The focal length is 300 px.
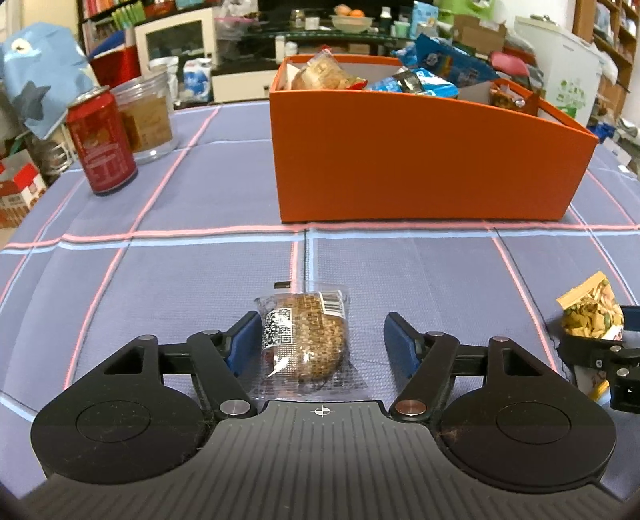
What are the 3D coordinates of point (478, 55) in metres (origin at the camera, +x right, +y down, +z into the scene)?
(0.861, -1.107, 1.263)

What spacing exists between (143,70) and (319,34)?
996mm

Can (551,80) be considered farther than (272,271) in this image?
Yes

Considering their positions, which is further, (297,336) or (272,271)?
(272,271)

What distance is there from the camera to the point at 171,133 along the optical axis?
323 millimetres

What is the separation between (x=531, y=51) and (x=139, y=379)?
2113mm

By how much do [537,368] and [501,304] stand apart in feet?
0.394

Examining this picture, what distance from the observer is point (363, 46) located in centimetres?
128.3

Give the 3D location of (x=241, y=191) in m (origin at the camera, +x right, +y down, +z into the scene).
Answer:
(-0.078, -0.055, 0.262)

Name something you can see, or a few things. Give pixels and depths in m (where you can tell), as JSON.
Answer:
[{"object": "orange box", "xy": [420, 159], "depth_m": 0.193}, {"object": "wrapped brown cracker cake", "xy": [306, 336], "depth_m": 0.135}, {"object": "red can", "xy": [102, 145], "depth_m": 0.233}, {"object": "clear jar", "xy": [148, 115]}]

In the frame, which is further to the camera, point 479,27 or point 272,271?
point 479,27

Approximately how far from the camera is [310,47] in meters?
1.302

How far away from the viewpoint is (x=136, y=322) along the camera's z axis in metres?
0.161

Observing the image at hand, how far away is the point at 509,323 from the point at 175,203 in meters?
0.290

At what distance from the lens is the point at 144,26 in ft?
3.420

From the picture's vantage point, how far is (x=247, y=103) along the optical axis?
45.0cm

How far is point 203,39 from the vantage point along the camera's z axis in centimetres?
119.2

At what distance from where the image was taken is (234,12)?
1.169 metres
